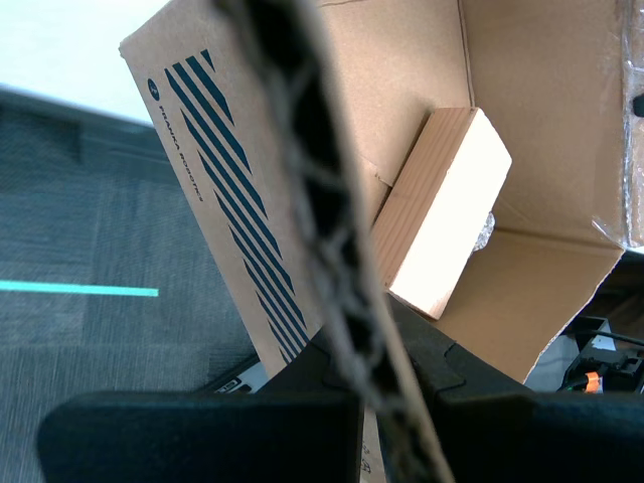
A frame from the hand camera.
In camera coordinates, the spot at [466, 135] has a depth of 234 millimeters.
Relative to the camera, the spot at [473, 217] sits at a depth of 252 millimeters.
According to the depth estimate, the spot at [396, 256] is 222 millimeters from the camera.
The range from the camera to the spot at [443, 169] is 232 millimeters.
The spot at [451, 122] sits 246 millimeters from the camera.
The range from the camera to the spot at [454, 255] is 247 millimeters.
